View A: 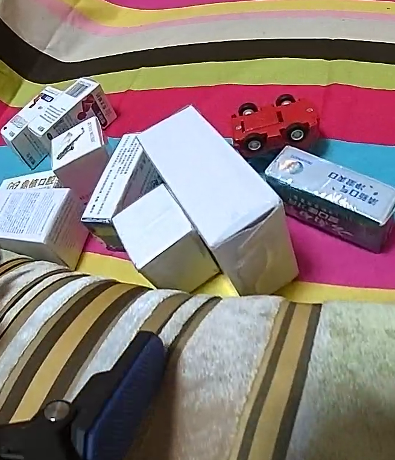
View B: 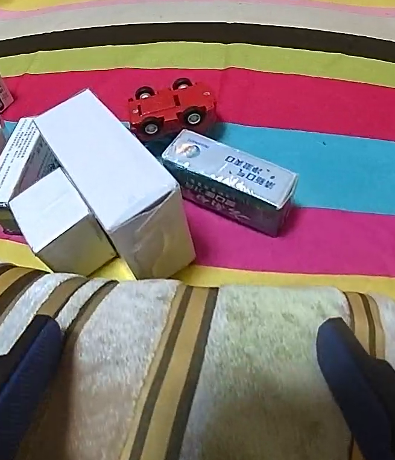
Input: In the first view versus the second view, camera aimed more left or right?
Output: Left
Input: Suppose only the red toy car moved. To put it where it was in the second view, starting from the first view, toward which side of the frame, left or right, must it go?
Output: Left
